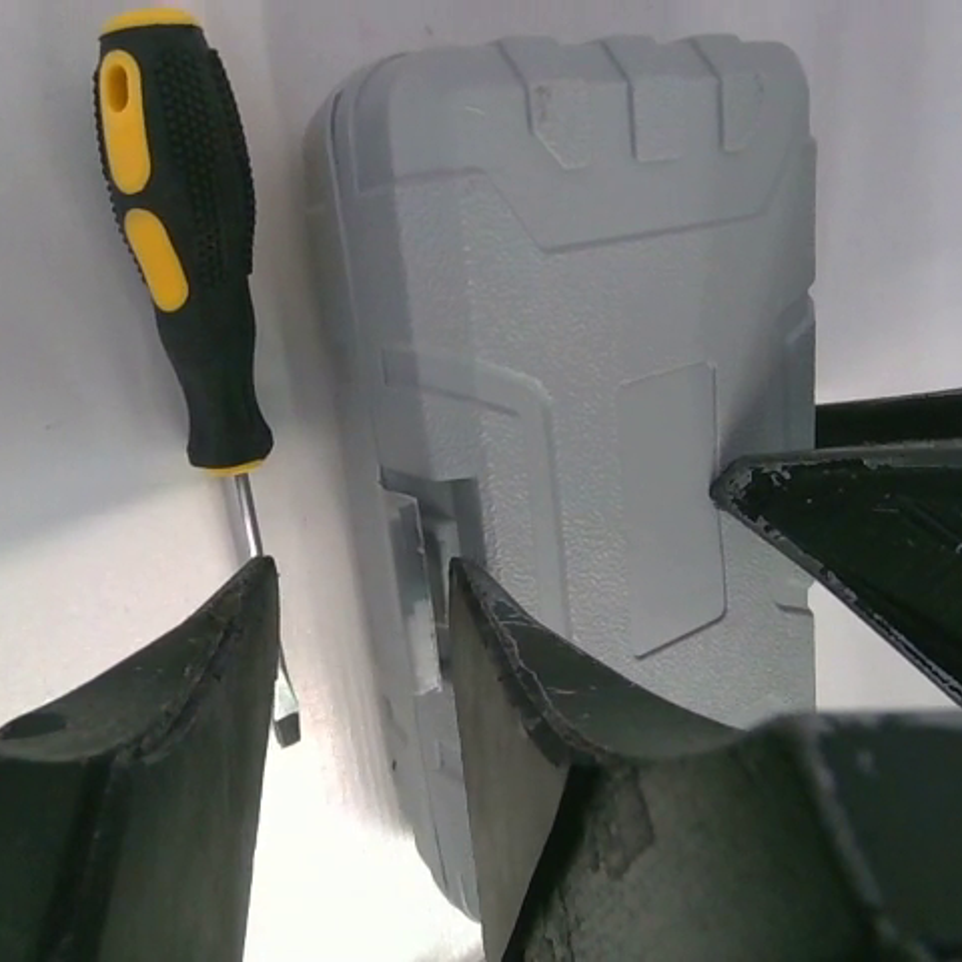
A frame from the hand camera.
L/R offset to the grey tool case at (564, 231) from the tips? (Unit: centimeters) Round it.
From here, 4 cm right.
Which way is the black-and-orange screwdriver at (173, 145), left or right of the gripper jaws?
Left, judging by the image.
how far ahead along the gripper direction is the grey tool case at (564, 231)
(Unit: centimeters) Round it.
Roughly 5 cm.
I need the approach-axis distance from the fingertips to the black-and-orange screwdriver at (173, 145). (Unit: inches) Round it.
About 2 in.
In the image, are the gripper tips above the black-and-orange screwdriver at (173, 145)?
No.
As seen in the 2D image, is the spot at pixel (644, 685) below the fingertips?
Yes.
